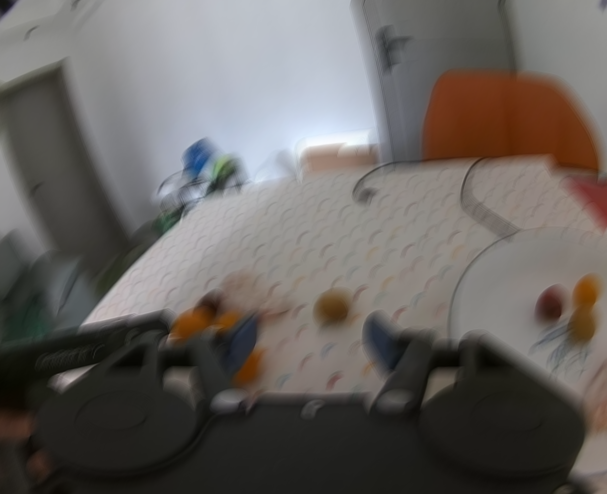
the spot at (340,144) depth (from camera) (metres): 1.614
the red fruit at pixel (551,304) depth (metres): 0.151
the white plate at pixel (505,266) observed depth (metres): 0.188
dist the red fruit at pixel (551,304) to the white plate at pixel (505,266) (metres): 0.051
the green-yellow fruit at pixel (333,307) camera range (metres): 0.220
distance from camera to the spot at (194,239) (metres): 0.425
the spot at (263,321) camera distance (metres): 0.248
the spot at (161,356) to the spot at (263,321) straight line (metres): 0.178
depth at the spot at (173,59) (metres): 1.458
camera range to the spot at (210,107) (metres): 1.656
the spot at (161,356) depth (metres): 0.073
